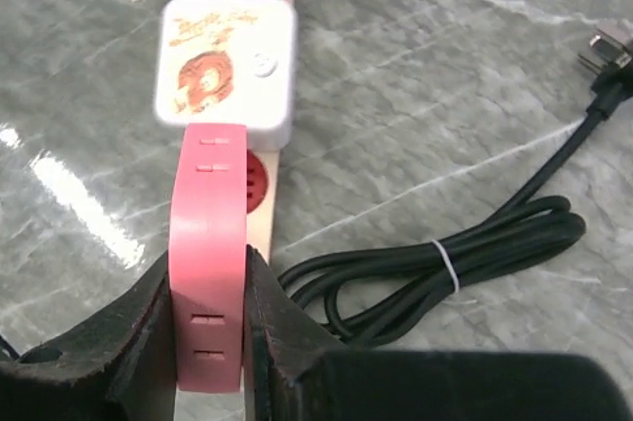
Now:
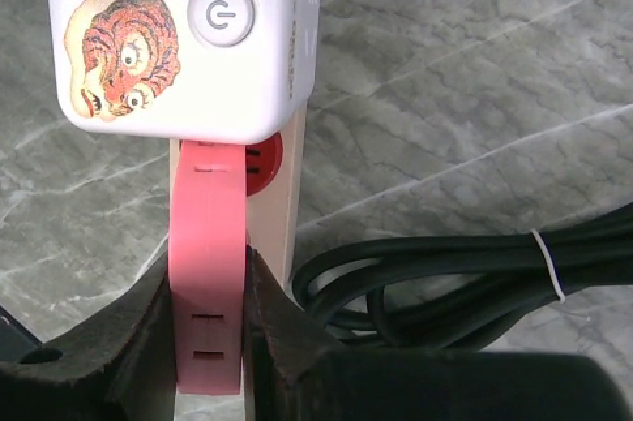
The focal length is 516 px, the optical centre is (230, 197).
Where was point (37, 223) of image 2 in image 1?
[58, 258]
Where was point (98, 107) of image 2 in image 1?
[184, 107]
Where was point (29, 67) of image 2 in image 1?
[78, 134]
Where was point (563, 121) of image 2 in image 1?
[438, 175]
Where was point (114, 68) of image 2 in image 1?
[196, 86]
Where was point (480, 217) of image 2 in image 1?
[397, 241]
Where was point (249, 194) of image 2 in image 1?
[246, 207]
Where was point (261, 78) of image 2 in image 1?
[280, 87]
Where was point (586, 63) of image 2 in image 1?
[446, 140]
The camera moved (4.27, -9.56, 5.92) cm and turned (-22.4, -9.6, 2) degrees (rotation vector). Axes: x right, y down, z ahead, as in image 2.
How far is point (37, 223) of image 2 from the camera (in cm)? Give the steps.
Same point in image 1: (58, 258)
Lens distortion: small
Without the rotation = (58, 258) rotated by (22.4, 9.6, -2) degrees = (146, 58)
Parallax in y = 58 - 223 = -165 px
Pixels from centre = 58 - 197 = -139 px
Depth = (focal length × move down - pixels from centre × move ahead) / parallax = (516 × (-9.56) - (-139) × 5.92) / (-165) = (-4932.96 - (-822.88)) / (-165) = -4110.08 / (-165) = 24.9 cm
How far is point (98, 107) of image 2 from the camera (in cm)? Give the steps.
Same point in image 1: (184, 107)
Lens distortion: small
Without the rotation = (184, 107) rotated by (22.4, 9.6, -2) degrees = (264, -129)
Parallax in y = -129 - 107 = -236 px
Pixels from centre = -129 - 197 = -326 px
Depth = (focal length × move down - pixels from centre × move ahead) / parallax = (516 × (-9.56) - (-326) × 5.92) / (-236) = (-4932.96 - (-1929.92)) / (-236) = -3003.04 / (-236) = 12.7 cm
